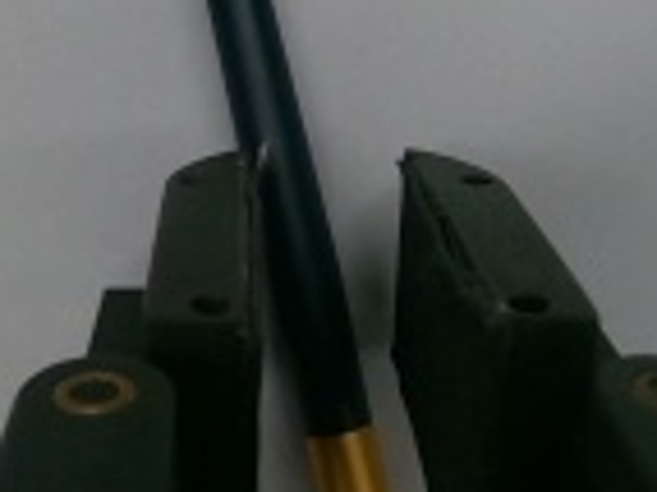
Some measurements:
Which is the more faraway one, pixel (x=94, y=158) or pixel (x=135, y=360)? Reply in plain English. It's pixel (x=94, y=158).
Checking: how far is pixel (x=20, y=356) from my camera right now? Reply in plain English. Around 11.5 cm.
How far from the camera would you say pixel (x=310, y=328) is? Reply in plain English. It's roughly 10.8 cm from the lens.
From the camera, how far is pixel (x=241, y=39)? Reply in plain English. 11.4 cm.
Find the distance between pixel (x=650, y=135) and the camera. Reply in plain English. The depth is 11.9 cm.
